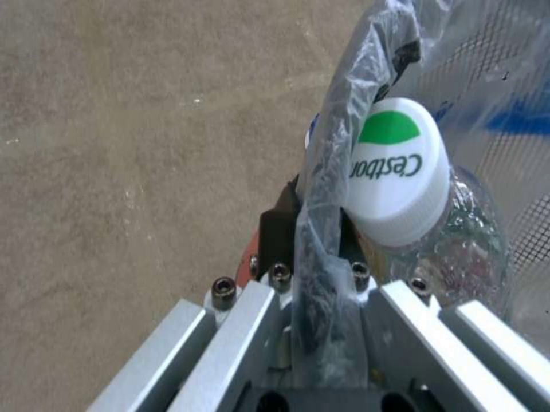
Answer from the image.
<question>Is the surface at [70, 163] or is the surface at [525, 234] the farther one from the camera?</question>
<answer>surface at [70, 163]</answer>
<question>please estimate depth for the surface at [32, 84]
(in millimeters) Just the number.</question>
<answer>497</answer>
<question>If I'm looking through this camera, how far away is the surface at [249, 178] (millimeters)? Just the number.</question>
<answer>543</answer>
<question>Distance of the surface at [113, 201] from the lens (millimeters)? Just the number.</question>
<answer>451</answer>
<question>What's the 3D distance the surface at [525, 234] to the surface at [178, 163] (millimeters)? Just the number.</question>
<answer>481</answer>
<question>Give me the range from the camera to the surface at [178, 163]. (in millimeters) Just the number.</question>
<answer>512</answer>
